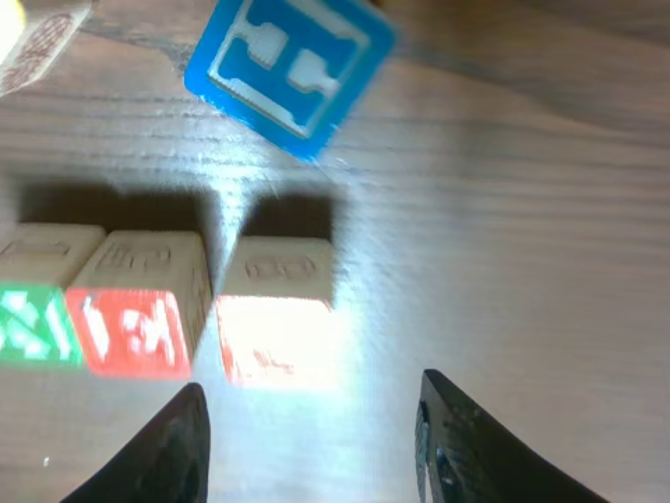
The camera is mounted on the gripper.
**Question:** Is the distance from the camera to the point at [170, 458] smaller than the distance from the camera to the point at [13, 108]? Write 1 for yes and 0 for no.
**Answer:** 1

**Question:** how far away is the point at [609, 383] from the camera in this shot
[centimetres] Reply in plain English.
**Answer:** The point at [609, 383] sits about 17.5 cm away.

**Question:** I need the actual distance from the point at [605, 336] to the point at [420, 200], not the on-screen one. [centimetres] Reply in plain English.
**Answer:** Around 8.6 cm, point to point.

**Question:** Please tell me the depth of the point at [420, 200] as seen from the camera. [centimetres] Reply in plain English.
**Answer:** 13.2 cm from the camera.

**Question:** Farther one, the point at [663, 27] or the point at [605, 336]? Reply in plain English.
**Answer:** The farther one is the point at [605, 336].

